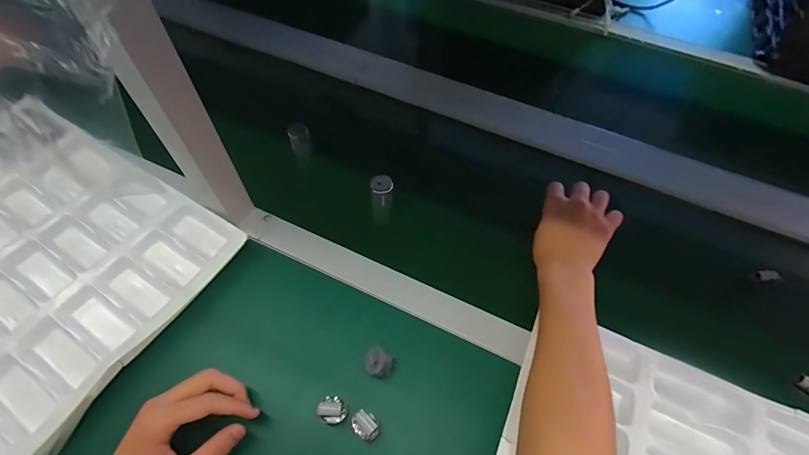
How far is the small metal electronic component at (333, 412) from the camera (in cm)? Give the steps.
Edges: (316, 411), (347, 411)
Actual size ≈ 3.2 cm
Apparent size = 347 - 316 = 31 px
Focal length ≈ 370 px
Distance = focal length · actual size / apparent size = 370 · 3.2 / 31 = 38.2 cm
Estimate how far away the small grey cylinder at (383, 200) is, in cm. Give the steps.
Edges: (382, 174), (382, 225)
Actual size ≈ 7.2 cm
Apparent size = 225 - 174 = 51 px
Distance = focal length · actual size / apparent size = 370 · 7.2 / 51 = 52.2 cm
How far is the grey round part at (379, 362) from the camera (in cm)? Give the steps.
Edges: (378, 345), (378, 377)
Actual size ≈ 3.4 cm
Apparent size = 377 - 345 = 32 px
Distance = focal length · actual size / apparent size = 370 · 3.4 / 32 = 39.3 cm
